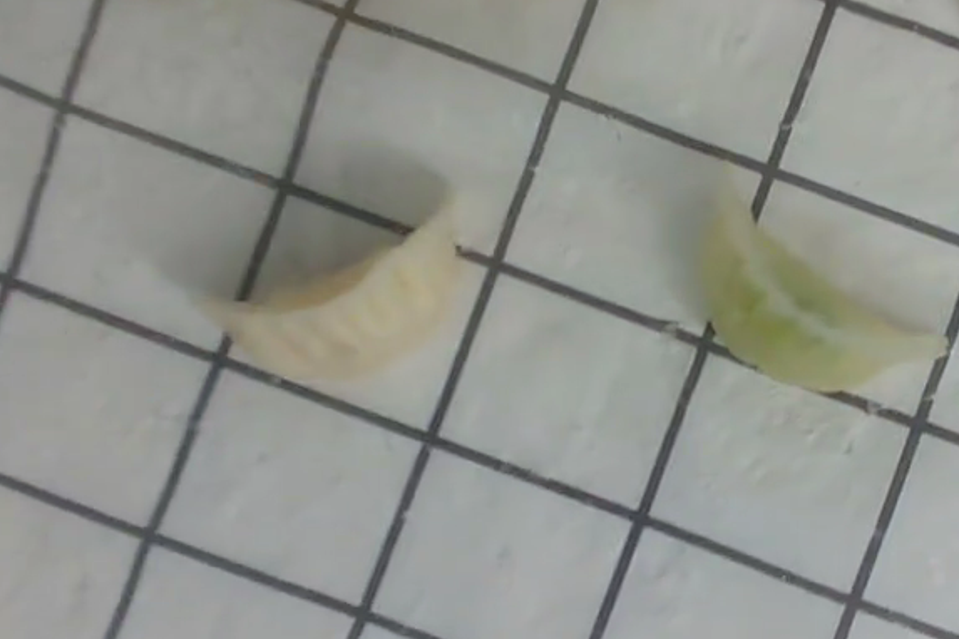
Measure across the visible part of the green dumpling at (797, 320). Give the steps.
Real span ≈ 2.3 cm
Edges: (762, 371), (826, 279)
Span in the image = √((826 − 762)² + (371 − 279)²) = 112 px
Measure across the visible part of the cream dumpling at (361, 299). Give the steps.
Real span ≈ 4.9 cm
Edges: (245, 354), (461, 254)
Span in the image = √((461 − 245)² + (354 − 254)²) = 238 px
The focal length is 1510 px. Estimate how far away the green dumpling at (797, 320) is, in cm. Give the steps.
Distance from the camera = focal length × real span ÷ span in the image = 1510 × 2.3 ÷ 112 = 31.0 cm
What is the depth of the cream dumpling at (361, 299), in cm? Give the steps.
Distance from the camera = focal length × real span ÷ span in the image = 1510 × 4.9 ÷ 238 = 31.1 cm
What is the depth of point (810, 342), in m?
0.301
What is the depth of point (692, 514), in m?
0.322
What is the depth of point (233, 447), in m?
0.325
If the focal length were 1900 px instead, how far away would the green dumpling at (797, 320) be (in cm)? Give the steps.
Distance from the camera = focal length × real span ÷ span in the image = 1900 × 2.3 ÷ 112 = 39.0 cm
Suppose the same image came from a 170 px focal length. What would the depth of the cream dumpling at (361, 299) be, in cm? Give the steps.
Distance from the camera = focal length × real span ÷ span in the image = 170 × 4.9 ÷ 238 = 3.5 cm
